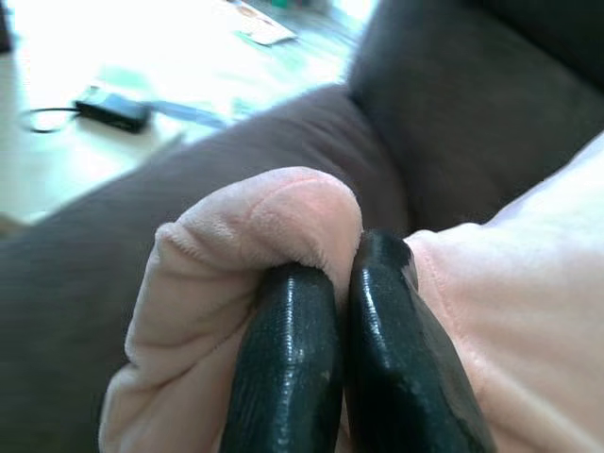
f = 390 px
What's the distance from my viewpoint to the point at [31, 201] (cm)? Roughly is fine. Close to 53cm.
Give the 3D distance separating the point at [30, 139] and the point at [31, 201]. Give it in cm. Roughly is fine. It's about 14cm.
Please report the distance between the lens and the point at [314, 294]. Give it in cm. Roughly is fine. That's 7cm.
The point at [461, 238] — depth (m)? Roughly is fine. About 0.12m from the camera.
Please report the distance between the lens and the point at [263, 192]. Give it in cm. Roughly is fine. 8cm.
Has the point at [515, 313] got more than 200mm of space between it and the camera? Nope.
